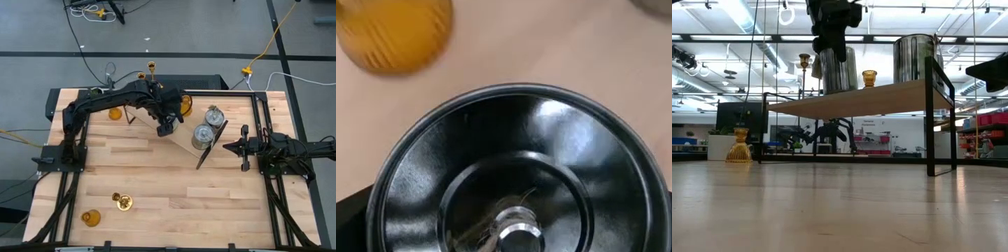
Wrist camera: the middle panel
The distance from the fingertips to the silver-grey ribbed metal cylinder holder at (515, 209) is 1.2 in.
